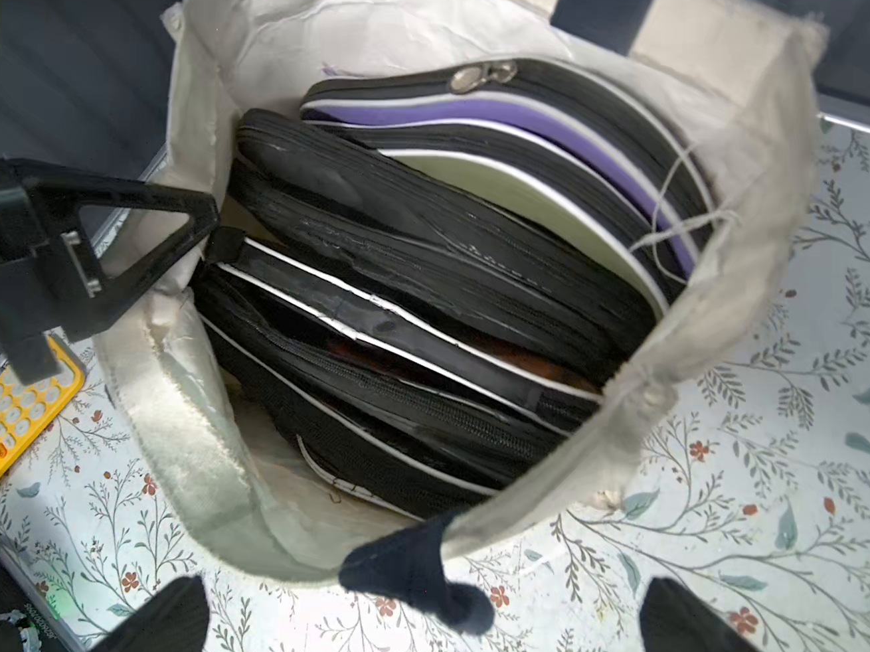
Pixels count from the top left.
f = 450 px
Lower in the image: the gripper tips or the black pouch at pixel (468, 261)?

The gripper tips

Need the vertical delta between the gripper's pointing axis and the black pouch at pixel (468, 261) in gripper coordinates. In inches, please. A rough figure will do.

Up 1 inch

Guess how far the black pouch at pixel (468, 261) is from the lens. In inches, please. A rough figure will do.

Approx. 9 inches

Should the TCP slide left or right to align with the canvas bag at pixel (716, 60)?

Right

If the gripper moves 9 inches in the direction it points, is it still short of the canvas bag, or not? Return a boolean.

False

